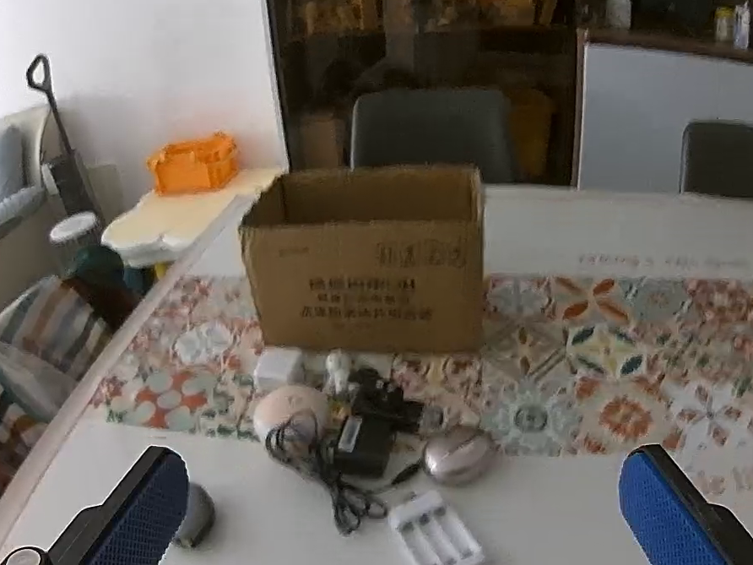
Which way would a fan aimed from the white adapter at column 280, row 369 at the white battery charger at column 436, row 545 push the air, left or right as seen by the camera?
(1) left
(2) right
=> (2)
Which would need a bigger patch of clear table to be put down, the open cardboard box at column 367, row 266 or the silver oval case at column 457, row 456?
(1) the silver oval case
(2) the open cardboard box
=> (2)
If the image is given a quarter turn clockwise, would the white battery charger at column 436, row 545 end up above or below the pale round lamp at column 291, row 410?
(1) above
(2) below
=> (2)
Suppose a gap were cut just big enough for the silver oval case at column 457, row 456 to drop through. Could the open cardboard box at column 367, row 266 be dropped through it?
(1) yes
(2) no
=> (2)
